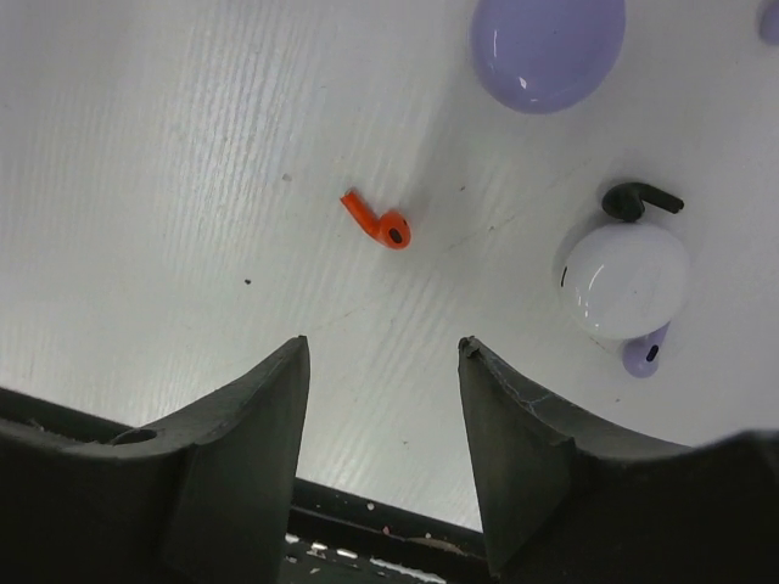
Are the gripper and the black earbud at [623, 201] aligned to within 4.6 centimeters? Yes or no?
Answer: no
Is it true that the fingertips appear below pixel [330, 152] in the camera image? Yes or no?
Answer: yes
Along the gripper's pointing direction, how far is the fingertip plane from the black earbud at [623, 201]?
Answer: 5.9 centimeters
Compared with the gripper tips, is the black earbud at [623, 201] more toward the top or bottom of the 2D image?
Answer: top
